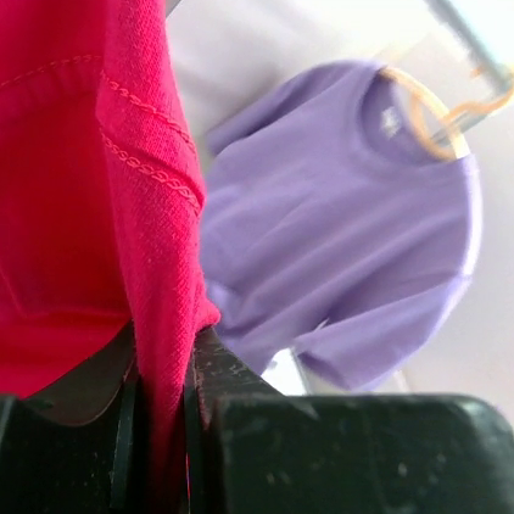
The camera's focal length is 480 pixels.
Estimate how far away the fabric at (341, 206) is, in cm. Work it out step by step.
Real size ≈ 46.9 cm
Edge pixels: (341, 62), (341, 386)
Size in pixels = 386 - 62 = 324 px
Distance = focal length × real size / size in pixels = 480 × 46.9 / 324 = 69.5 cm
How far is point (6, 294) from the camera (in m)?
0.174
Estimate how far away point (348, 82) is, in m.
0.683
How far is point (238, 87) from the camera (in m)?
0.788
